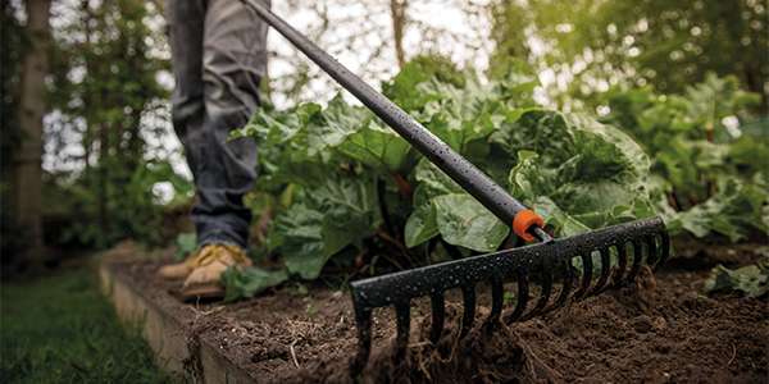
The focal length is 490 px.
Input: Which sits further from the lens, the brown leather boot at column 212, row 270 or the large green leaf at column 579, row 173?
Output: The brown leather boot.
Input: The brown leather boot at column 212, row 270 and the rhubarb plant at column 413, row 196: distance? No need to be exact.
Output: 0.59 m.
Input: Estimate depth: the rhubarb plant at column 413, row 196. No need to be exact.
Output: 1.08 m.
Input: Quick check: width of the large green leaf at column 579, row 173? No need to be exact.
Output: 0.34 m.
